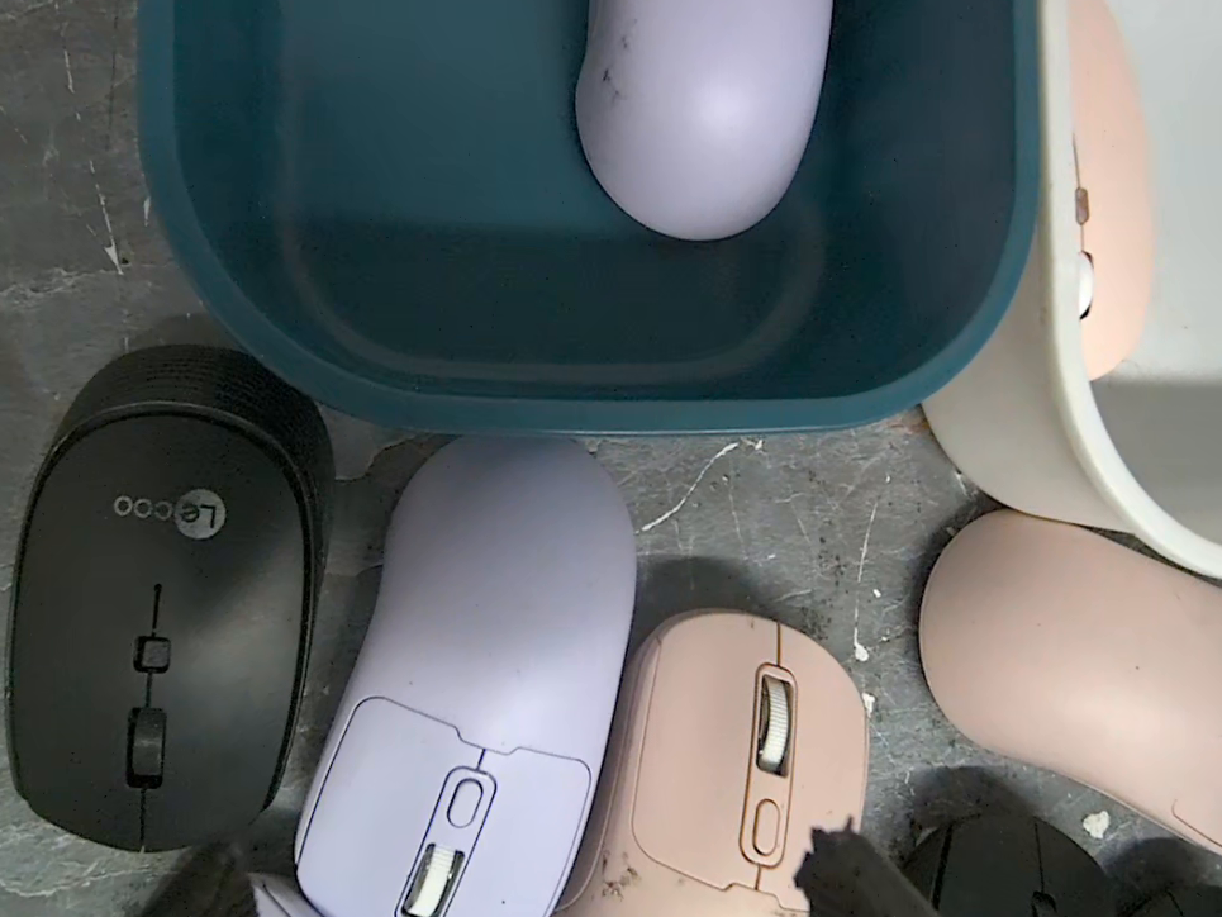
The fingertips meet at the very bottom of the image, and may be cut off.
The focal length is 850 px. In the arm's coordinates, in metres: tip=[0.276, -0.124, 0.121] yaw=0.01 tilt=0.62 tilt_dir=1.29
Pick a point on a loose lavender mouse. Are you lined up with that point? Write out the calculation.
Loose lavender mouse: pixel (476, 698)
Where the gripper would land, going straight down: (462, 741)
Error right in the image ≈ 0.002 m
Error up in the image ≈ 0.007 m
Image right, in the arm's axes = (cos(yaw), sin(yaw)) = (cos(0.01), sin(0.01)) = (1.000, 0.010)
Image up, in the arm's axes = (-sin(yaw), cos(yaw)) = (-0.010, 1.000)
Move = error right * image right + error up * image up = 0.002 * (1.000, 0.010) + 0.007 * (-0.010, 1.000) = (0.002, 0.007) m
New position = tip + move = (0.276, -0.124) + (0.002, 0.007) = (0.278, -0.117) m
Length of the move = sqrt(0.002^2 + 0.007^2) = 0.007 m
Lined up (within 0.02 m)? 0.007 < 0.02, so yes
